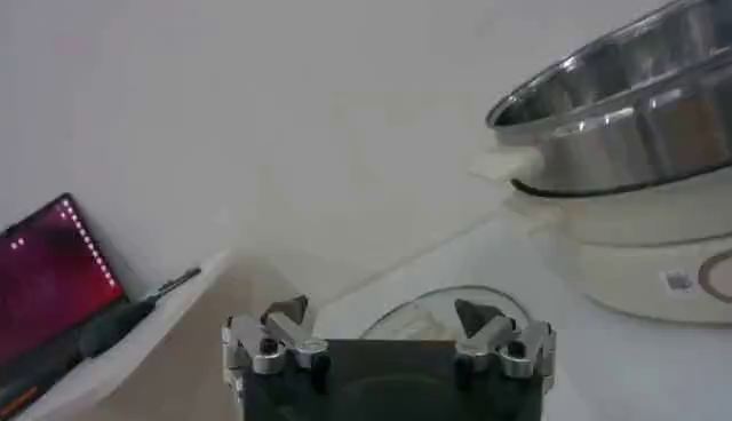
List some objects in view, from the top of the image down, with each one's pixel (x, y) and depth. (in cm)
silver metal pot: [646, 102]; 24.9 cm
laptop: [56, 278]; 73.7 cm
white electric cooker base: [691, 282]; 30.0 cm
black screwdriver: [103, 333]; 51.9 cm

